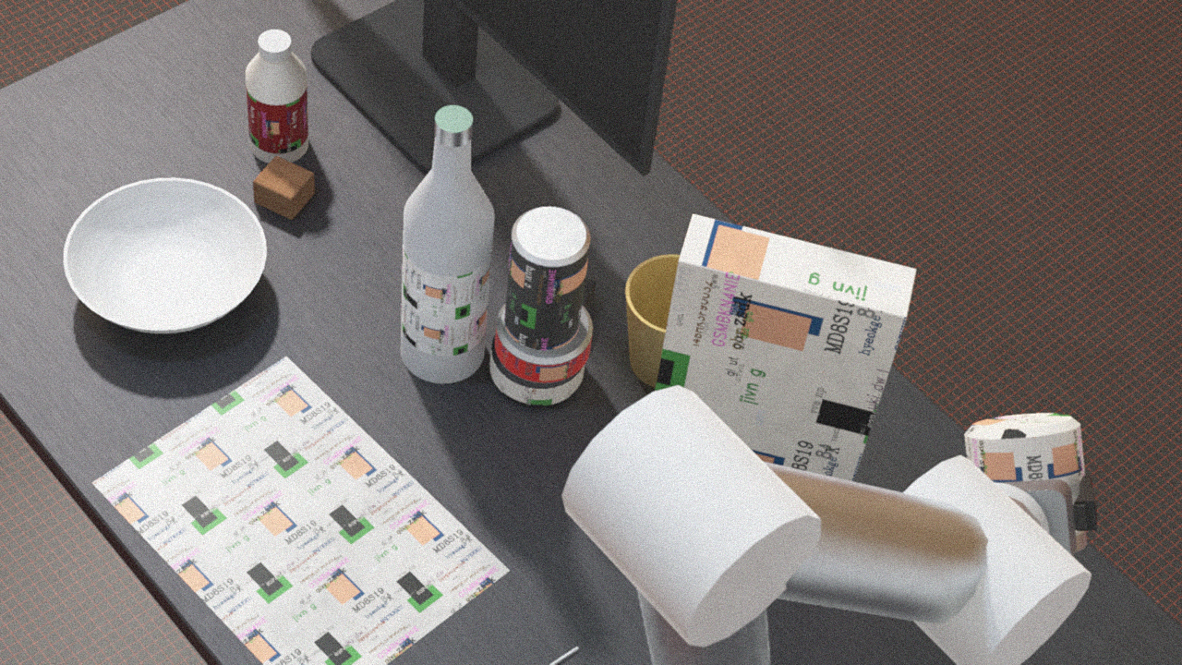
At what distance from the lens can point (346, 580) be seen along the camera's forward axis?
1753 millimetres

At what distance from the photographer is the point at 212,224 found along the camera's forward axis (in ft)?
6.412

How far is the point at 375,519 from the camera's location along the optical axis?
179.3cm

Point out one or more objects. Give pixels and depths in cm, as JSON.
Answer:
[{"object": "box", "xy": [785, 341], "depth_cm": 166.5}, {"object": "bottle", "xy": [277, 100], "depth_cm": 196.5}]

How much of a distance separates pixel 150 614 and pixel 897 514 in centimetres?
143.2

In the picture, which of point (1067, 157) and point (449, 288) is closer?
point (449, 288)

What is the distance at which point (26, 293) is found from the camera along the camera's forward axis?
1.911m

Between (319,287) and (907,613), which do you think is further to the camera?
(319,287)

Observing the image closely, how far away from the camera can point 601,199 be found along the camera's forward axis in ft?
6.696

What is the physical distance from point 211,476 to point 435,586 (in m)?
0.221

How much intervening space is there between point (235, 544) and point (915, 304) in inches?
52.72

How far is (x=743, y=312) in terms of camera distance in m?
1.651

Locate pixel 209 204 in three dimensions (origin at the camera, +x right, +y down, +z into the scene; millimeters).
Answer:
(-354, -118, 1953)

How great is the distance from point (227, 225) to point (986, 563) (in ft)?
3.002

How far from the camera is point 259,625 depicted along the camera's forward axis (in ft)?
5.643

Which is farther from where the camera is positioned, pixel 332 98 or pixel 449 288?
pixel 332 98

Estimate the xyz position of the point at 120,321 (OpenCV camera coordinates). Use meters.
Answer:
(-0.411, -0.009, 1.842)

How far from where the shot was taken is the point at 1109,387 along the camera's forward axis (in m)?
2.801
